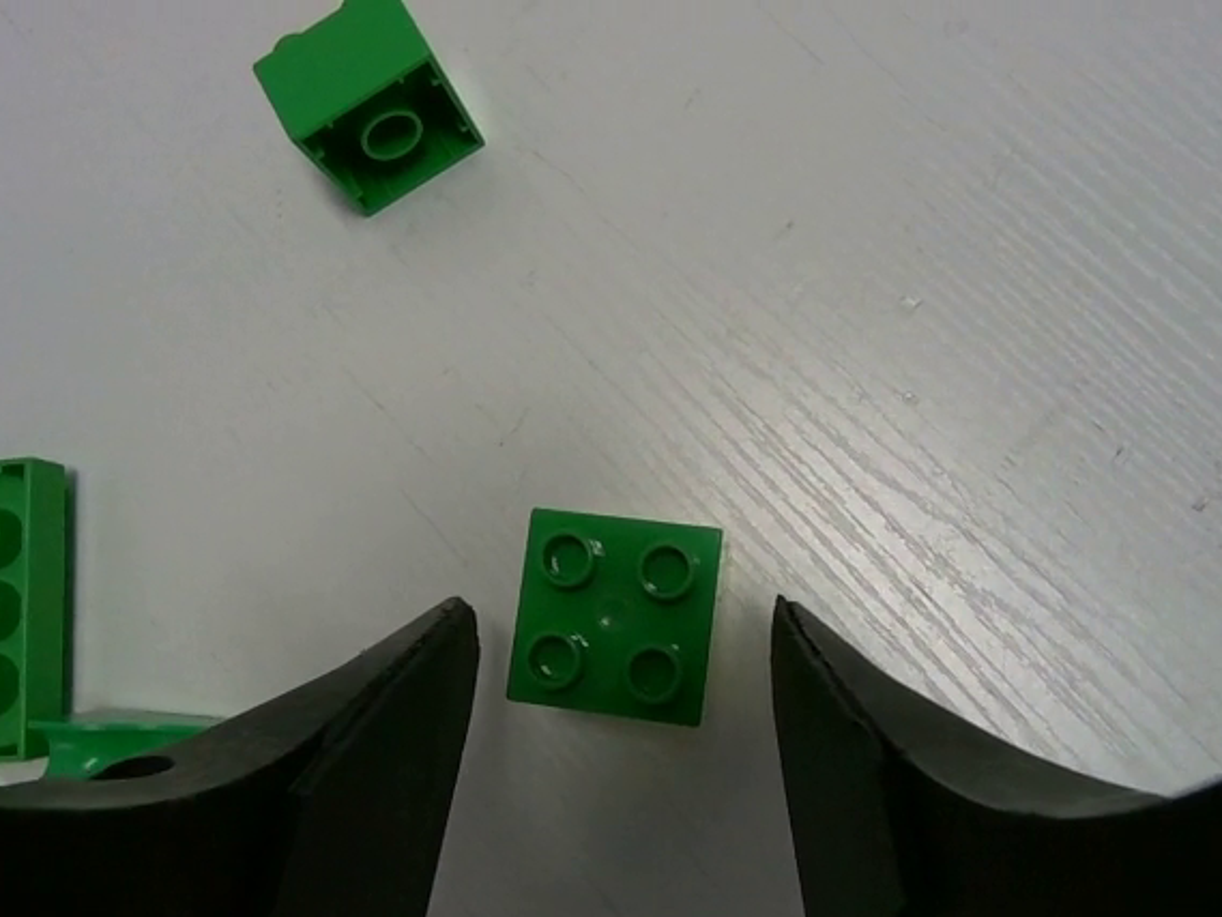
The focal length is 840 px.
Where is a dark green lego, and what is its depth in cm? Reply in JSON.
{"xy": [20, 499], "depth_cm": 18.1}
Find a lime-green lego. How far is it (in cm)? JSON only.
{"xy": [359, 91], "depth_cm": 15.5}
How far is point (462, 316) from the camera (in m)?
0.181
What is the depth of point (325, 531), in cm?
18.0
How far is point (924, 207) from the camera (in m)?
0.172
